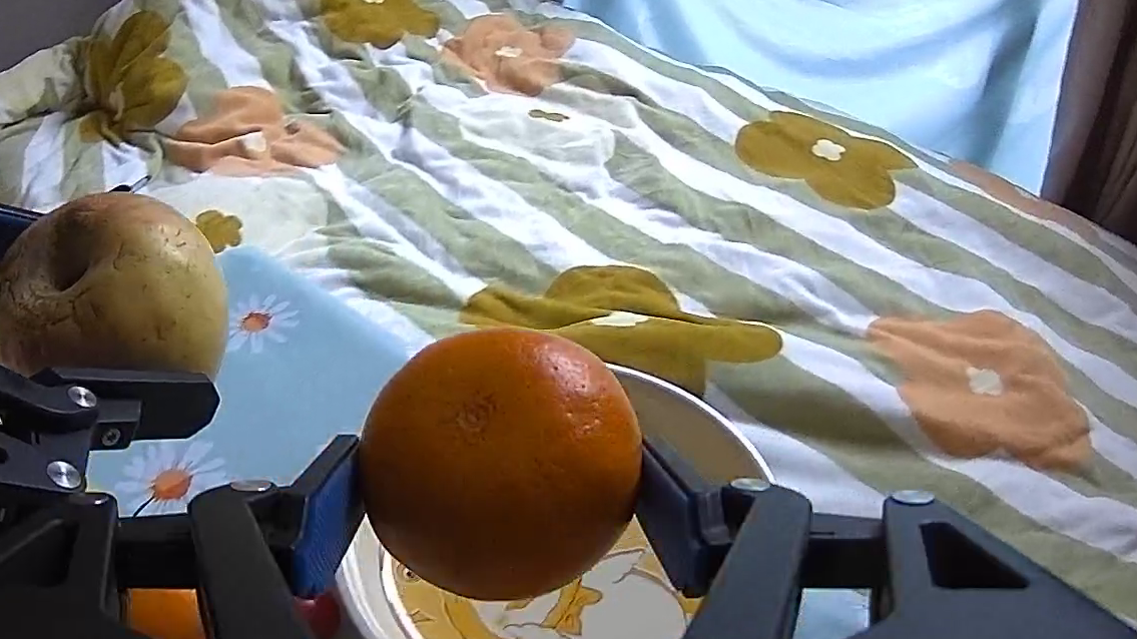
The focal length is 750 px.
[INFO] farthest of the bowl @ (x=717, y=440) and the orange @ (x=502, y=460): bowl
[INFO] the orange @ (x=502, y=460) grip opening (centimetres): 4.9
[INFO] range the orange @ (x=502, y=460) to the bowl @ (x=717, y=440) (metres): 0.260
